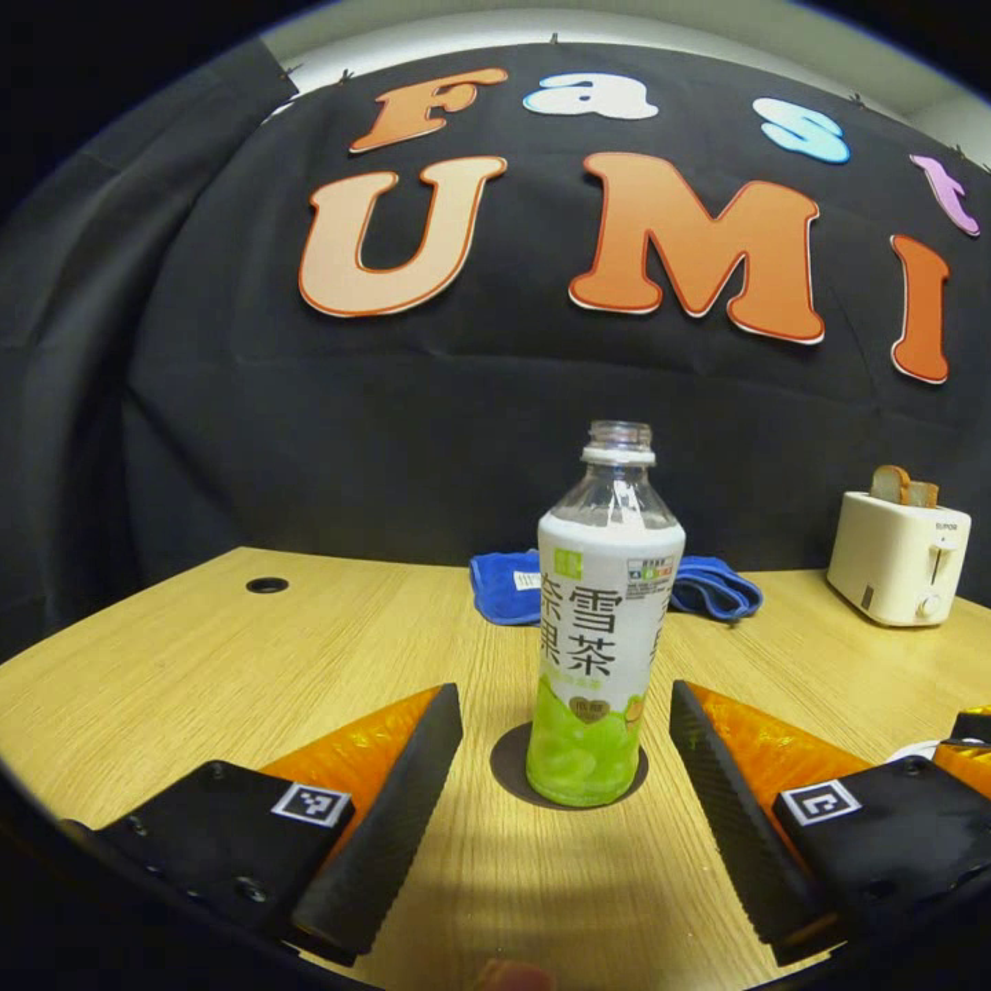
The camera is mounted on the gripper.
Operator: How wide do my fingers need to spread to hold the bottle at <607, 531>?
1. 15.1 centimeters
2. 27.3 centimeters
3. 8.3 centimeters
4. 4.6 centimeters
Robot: 4.
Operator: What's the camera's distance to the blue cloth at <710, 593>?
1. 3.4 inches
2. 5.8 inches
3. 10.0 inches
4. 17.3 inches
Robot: 4.
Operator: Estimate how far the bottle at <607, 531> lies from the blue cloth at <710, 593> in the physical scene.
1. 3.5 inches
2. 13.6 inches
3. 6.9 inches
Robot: 2.
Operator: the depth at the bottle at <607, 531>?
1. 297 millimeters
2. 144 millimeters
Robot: 2.
